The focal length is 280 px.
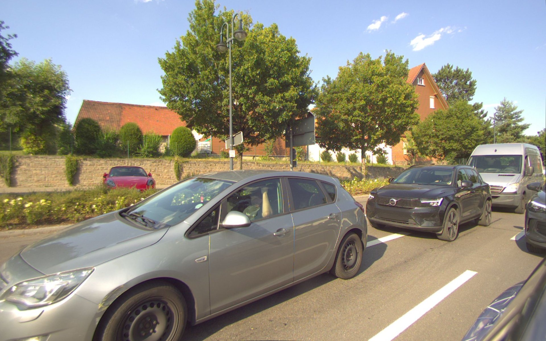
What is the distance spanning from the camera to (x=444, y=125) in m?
22.6

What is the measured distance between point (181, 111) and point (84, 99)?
34.9 metres

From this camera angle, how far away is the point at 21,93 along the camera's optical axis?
1727 centimetres

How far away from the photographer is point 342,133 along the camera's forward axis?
67.7 ft

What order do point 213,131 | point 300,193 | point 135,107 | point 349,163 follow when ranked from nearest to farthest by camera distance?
point 300,193 < point 213,131 < point 349,163 < point 135,107

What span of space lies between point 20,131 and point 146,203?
82.8ft

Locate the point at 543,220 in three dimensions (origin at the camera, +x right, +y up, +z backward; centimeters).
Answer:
(458, -86, -471)

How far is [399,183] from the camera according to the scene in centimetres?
692

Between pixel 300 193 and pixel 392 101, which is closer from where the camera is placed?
pixel 300 193

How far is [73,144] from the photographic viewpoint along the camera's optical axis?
2031 cm

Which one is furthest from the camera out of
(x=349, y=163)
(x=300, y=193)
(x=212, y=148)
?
(x=349, y=163)

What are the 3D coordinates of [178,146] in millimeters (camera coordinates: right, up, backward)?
(-7147, 1584, -22248)

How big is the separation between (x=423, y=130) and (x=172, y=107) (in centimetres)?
2141

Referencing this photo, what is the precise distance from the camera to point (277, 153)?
28.5 meters

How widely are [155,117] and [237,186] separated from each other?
41384 mm

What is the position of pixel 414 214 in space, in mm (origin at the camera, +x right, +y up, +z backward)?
(3060, -950, -5941)

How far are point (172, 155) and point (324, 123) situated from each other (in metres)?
12.4

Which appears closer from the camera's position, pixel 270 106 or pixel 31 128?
pixel 270 106

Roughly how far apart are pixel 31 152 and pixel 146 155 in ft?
23.2

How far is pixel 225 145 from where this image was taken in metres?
11.5

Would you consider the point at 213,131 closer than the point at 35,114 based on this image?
Yes

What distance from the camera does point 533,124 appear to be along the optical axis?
131 feet

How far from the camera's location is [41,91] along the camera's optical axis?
19.1 m
